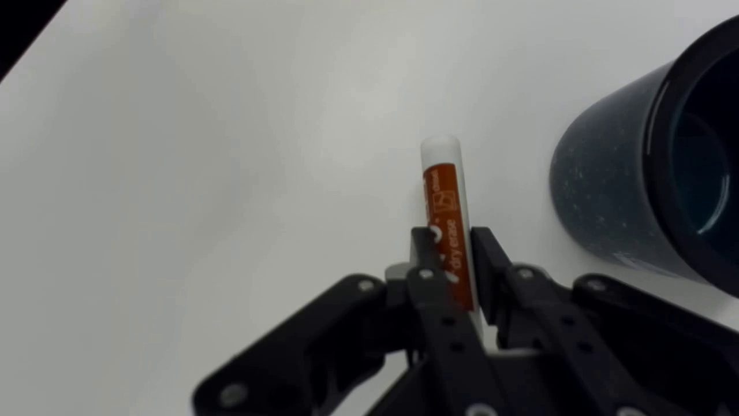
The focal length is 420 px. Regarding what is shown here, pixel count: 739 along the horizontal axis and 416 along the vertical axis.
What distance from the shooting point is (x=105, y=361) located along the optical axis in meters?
0.236

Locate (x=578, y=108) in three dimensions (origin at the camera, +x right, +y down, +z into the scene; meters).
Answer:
(0.115, -0.057, 0.237)

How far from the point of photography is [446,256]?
15.8 centimetres

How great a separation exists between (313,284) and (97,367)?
0.422 feet

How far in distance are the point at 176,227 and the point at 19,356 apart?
112 millimetres

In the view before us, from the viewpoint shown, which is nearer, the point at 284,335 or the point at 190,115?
the point at 284,335

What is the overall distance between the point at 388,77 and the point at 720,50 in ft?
0.475

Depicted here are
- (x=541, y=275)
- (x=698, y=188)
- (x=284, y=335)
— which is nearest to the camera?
(x=284, y=335)

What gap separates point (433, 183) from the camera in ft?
0.573

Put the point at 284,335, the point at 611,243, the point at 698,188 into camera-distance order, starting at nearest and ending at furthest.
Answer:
the point at 284,335 → the point at 611,243 → the point at 698,188

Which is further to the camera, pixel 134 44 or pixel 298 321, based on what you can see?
pixel 134 44

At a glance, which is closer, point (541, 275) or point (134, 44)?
point (541, 275)

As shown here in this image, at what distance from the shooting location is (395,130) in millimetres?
237

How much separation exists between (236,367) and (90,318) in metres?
0.197

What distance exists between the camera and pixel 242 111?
0.236 meters

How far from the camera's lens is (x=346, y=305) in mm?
110

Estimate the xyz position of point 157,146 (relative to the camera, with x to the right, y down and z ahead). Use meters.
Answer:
(-0.120, -0.035, 0.236)

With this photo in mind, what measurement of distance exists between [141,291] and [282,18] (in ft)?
0.563

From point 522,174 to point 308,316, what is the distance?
0.561 feet

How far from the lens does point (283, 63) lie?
23.6 centimetres

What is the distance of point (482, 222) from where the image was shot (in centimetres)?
23.7

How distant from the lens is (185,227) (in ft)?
0.775

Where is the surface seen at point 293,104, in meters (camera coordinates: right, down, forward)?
(-0.045, -0.059, 0.236)
